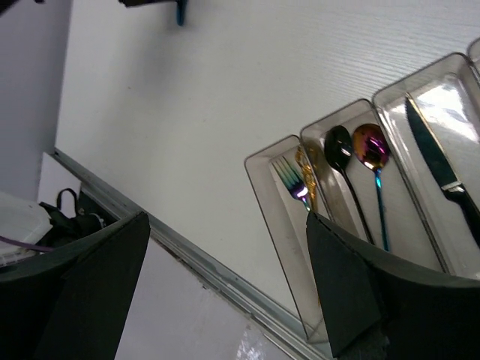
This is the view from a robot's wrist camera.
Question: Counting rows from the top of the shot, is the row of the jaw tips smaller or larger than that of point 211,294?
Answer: Smaller

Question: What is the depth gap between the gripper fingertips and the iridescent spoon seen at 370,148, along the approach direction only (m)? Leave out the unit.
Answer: 0.15

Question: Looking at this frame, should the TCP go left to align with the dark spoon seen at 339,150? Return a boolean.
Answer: False

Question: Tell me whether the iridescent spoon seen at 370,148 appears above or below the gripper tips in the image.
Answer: Above

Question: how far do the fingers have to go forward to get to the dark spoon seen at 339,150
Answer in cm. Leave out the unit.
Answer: 17

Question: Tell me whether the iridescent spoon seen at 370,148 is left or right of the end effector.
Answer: right

